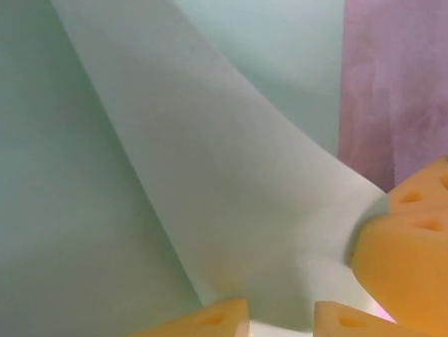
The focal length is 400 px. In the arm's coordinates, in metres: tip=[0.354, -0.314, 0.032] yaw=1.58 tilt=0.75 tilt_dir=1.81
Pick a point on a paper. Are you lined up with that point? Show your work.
Paper: at (215, 160)
Spot straight below the gripper: (266, 307)
Offset right in the image ~ -0.013 m
Offset up in the image ~ 0.040 m
Image right, in the arm's axes = (cos(yaw), sin(yaw)) = (cos(1.58), sin(1.58)) = (-0.009, 1.000)
Image up, in the arm's axes = (-sin(yaw), cos(yaw)) = (-1.000, -0.009)
Move = offset right * image right + offset up * image up = -0.013 * (-0.009, 1.000) + 0.040 * (-1.000, -0.009) = (-0.040, -0.013) m
Target = tip + move = (0.354, -0.314) + (-0.040, -0.013) = (0.314, -0.327) m
Length of the move = sqrt((-0.040)**2 + (-0.013)**2) = 0.042 m
Lined up (within 0.02 m)? 0.042 >= 0.02, so no
